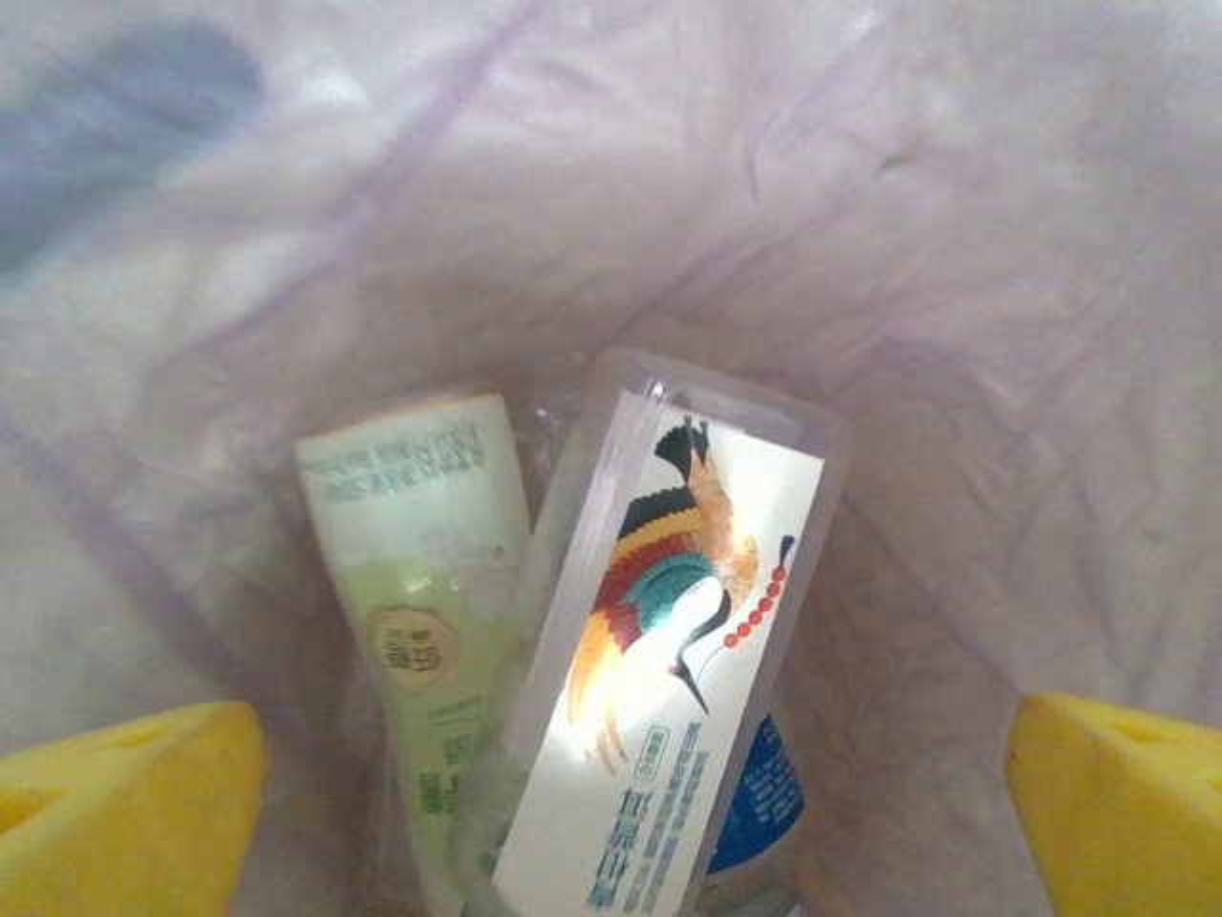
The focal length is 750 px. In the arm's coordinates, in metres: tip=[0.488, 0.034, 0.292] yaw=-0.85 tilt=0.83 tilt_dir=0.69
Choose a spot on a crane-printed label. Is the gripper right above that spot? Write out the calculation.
Crane-printed label: pixel (608, 830)
Going straight down, the gripper lands at: (619, 749)
Error right in the picture ≈ -0.002 m
Error up in the picture ≈ -0.016 m
Picture right, in the arm's axes = (cos(yaw), sin(yaw)) = (cos(-0.85), sin(-0.85)) = (0.660, -0.751)
Picture up, in the arm's axes = (-sin(yaw), cos(yaw)) = (0.751, 0.660)
Move = error right × picture right + error up × picture up = -0.002 × (0.660, -0.751) + (-0.016) × (0.751, 0.660) = (-0.013, -0.009) m
Target = tip + move = (0.488, 0.034) + (-0.013, -0.009) = (0.475, 0.025) m
Length of the move = √((-0.013)² + (-0.009)²) = 0.016 m
Lined up (within 0.02 m)? 0.016 < 0.02, so yes
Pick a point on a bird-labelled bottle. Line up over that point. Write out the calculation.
Bird-labelled bottle: pixel (697, 478)
Going straight down, the gripper lands at: (619, 749)
Error right in the picture ≈ 0.015 m
Error up in the picture ≈ 0.052 m
Picture right, in the arm's axes = (cos(yaw), sin(yaw)) = (cos(-0.85), sin(-0.85)) = (0.660, -0.751)
Picture up, in the arm's axes = (-sin(yaw), cos(yaw)) = (0.751, 0.660)
Move = error right × picture right + error up × picture up = 0.015 × (0.660, -0.751) + 0.052 × (0.751, 0.660) = (0.049, 0.023) m
Target = tip + move = (0.488, 0.034) + (0.049, 0.023) = (0.537, 0.057) m
Length of the move = √(0.049² + 0.023²) = 0.054 m
Lined up before moving (within 0.02 m)? 0.054 ≥ 0.02, so no
